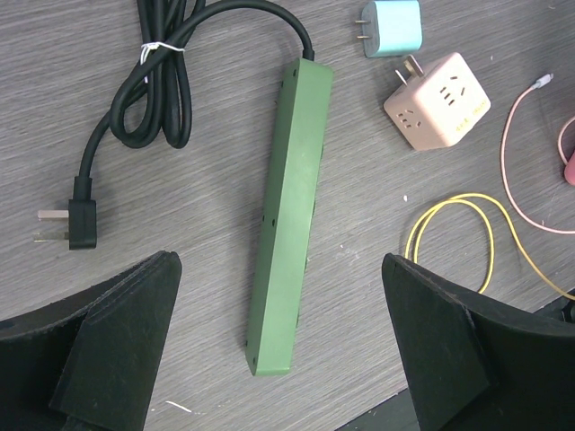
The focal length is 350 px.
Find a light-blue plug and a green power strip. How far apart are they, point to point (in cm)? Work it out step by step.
Light-blue plug: pixel (390, 22), depth ≈ 29.3 cm
Green power strip: pixel (306, 84), depth ≈ 25.9 cm
Difference in the image plane ≈ 9.7 cm
Depth difference = 29.3 − 25.9 = 3.4 cm
Distance = √(difference in the image plane² + depth difference²) = √(9.7² + 3.4²) = 10.3 cm
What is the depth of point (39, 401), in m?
0.07
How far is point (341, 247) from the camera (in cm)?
33.0
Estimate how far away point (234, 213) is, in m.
0.30
